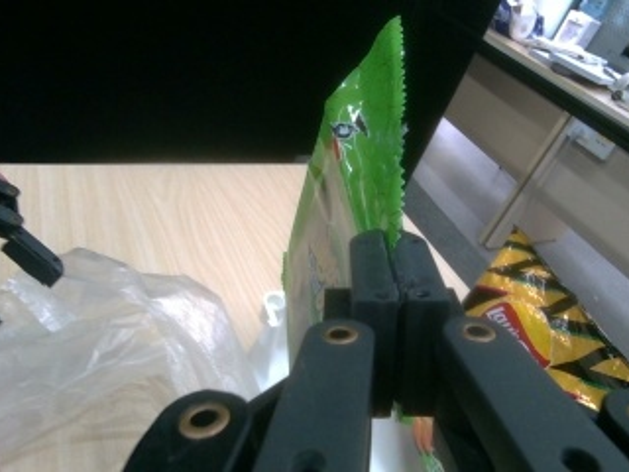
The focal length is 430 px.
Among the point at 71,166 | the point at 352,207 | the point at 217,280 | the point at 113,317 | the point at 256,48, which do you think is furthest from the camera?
the point at 256,48

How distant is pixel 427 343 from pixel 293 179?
0.62 metres

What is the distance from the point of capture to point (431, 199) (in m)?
2.12

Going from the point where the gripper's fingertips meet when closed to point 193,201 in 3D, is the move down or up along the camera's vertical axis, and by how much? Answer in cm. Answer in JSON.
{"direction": "up", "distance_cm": 5.2}

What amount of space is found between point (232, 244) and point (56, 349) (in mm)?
245

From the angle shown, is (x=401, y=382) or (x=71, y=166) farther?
(x=71, y=166)

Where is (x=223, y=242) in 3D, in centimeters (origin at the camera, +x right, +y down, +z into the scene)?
(-11.1, 0.8, 53.2)

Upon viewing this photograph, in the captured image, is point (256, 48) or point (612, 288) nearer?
point (256, 48)

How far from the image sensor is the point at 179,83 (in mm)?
1049

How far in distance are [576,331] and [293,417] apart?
28.6cm

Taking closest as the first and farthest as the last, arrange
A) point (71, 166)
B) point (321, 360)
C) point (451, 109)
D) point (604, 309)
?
1. point (321, 360)
2. point (71, 166)
3. point (604, 309)
4. point (451, 109)

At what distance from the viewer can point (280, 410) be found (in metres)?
0.06

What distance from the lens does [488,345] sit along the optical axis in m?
0.07

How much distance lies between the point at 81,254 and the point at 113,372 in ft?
0.31

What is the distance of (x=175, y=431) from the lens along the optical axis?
2.16 inches

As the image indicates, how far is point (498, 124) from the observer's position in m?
1.81

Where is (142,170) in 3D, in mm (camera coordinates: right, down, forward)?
(-233, -90, 600)

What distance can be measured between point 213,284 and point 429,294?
1.394ft

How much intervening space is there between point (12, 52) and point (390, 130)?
1001 mm

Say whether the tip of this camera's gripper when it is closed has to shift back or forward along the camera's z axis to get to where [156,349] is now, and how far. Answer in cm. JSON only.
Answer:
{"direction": "forward", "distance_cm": 18.4}

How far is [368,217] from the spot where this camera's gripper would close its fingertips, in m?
0.02

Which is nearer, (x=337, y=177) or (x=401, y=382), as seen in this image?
(x=401, y=382)

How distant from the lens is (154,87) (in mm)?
1025

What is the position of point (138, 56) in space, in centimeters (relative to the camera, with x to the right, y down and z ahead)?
(-38.3, -39.5, 96.2)

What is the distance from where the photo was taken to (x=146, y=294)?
0.944 ft

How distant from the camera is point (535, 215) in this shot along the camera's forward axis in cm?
180.6

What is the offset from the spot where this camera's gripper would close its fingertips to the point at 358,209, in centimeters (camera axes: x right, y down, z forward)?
(-0.4, -1.5, 1.8)
